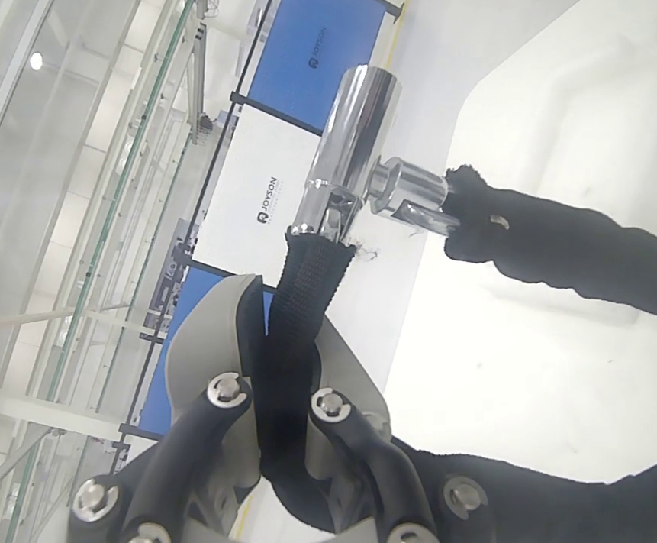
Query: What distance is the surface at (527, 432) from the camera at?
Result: 0.341m
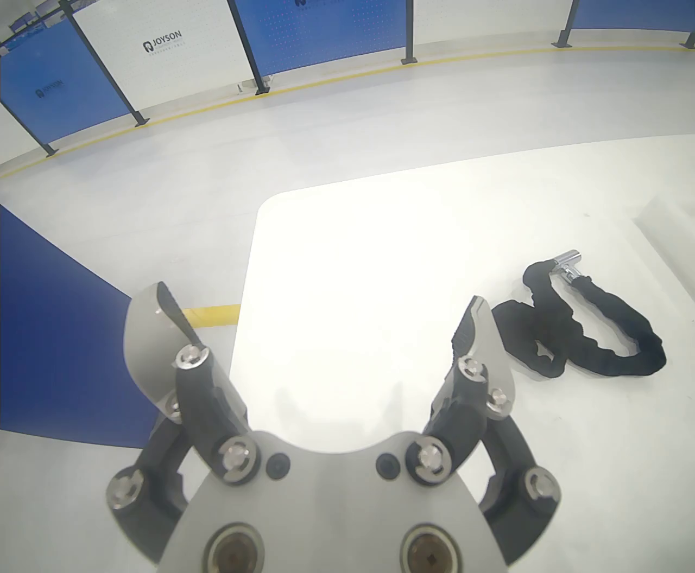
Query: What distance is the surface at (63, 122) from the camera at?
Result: 2.572m
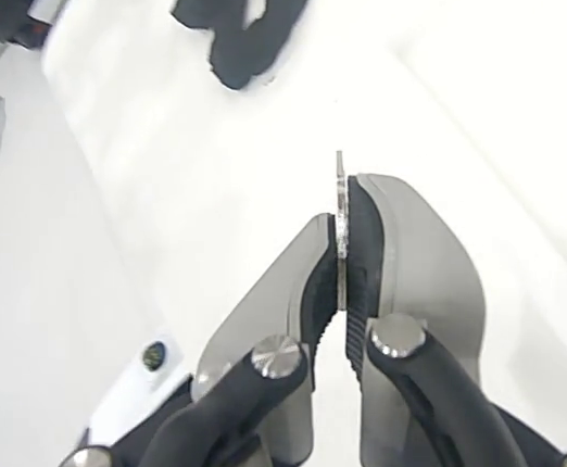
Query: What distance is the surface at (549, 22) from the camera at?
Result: 0.261m
